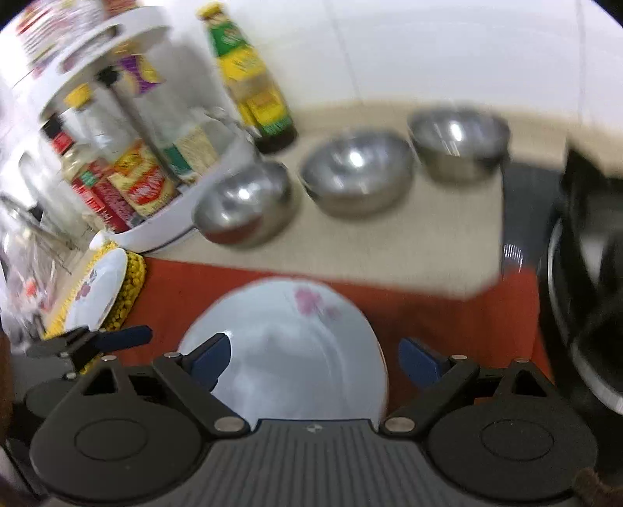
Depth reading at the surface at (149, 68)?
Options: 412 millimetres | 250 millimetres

250 millimetres

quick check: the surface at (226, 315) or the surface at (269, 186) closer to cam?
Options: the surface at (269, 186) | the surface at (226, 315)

the surface at (226, 315)

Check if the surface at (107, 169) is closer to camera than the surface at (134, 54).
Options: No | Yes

No

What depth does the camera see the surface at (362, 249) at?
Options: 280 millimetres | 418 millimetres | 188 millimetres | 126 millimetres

280 millimetres

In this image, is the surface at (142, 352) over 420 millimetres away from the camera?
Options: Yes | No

No

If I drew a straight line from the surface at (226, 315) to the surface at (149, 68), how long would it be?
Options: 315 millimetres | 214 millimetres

315 millimetres

